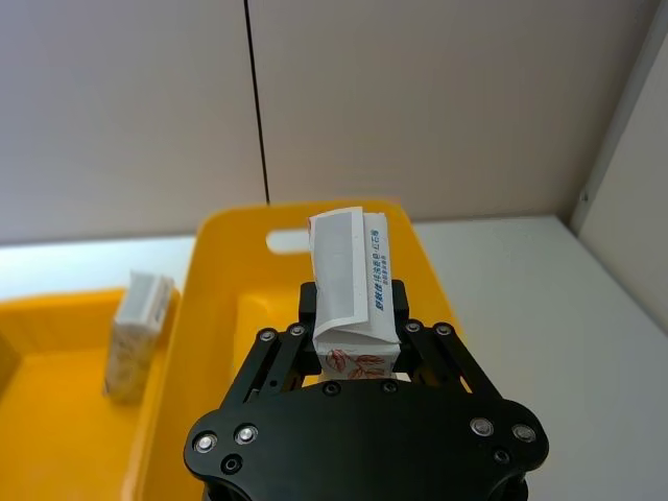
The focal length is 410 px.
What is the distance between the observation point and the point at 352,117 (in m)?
0.437

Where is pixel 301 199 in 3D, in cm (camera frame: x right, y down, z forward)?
(-4.3, -6.1, 50.5)

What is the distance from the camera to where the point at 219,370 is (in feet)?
1.180

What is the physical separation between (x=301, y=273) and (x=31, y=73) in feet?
1.061

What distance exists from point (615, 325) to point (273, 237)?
1.345 feet

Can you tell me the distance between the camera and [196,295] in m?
0.335

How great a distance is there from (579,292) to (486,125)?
21.8 centimetres

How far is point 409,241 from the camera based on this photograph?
14.77 inches

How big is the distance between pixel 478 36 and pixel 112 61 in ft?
1.162

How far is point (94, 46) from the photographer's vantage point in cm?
37.2

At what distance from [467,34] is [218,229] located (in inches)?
12.14

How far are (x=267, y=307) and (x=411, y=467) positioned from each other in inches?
14.43

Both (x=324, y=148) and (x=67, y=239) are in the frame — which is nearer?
(x=324, y=148)

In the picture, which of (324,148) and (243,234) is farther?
(324,148)

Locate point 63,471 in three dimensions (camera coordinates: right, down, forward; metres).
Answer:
(-0.207, 0.169, 0.308)

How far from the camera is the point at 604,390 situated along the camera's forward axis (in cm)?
36.5

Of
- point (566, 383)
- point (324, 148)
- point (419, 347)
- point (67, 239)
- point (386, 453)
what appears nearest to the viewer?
point (386, 453)

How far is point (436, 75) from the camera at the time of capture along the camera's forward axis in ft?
1.378

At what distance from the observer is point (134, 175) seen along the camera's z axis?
0.466m

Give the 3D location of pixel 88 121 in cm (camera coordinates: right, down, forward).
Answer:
(-25.5, -13.1, 41.8)

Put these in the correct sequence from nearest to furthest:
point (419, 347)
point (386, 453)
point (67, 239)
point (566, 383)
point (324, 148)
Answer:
point (386, 453), point (419, 347), point (566, 383), point (324, 148), point (67, 239)

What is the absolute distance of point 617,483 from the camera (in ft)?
1.001

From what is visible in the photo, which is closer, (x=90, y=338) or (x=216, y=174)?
(x=90, y=338)
